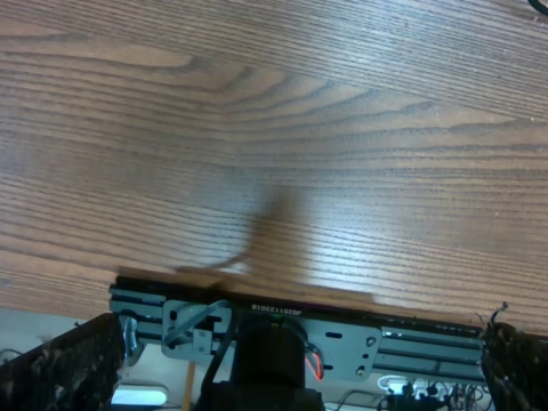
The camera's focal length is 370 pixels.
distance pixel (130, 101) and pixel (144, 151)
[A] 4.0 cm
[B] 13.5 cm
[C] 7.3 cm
A

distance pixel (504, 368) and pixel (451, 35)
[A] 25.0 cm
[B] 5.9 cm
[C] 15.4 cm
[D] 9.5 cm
A

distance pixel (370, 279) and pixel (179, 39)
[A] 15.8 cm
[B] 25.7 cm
B

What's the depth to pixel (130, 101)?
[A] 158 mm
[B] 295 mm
B

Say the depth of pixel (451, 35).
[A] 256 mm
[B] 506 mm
A

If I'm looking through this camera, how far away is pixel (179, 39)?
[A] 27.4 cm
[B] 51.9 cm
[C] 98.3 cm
A

